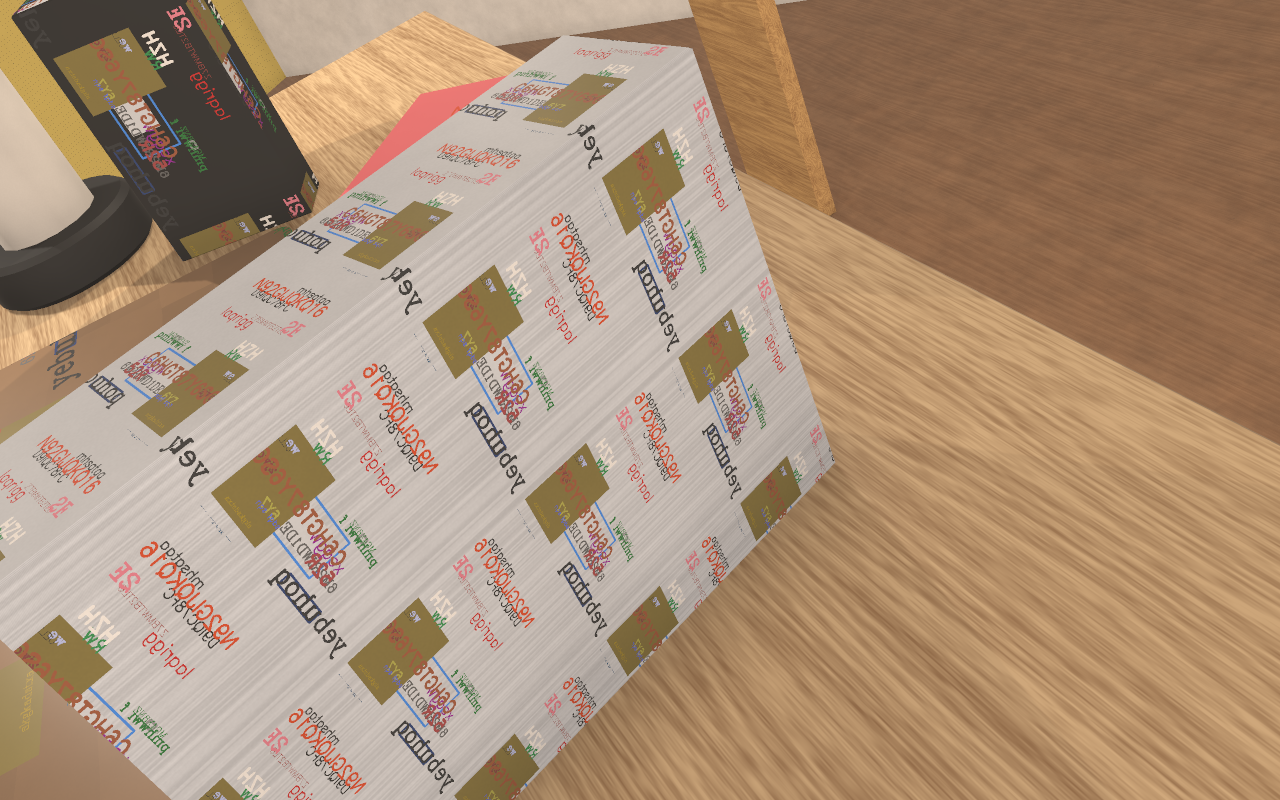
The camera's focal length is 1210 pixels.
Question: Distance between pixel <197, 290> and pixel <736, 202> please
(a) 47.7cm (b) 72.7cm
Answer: a

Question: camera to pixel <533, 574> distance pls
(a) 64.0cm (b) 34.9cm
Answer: b

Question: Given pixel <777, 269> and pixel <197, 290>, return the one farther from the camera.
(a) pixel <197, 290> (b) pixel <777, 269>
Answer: a

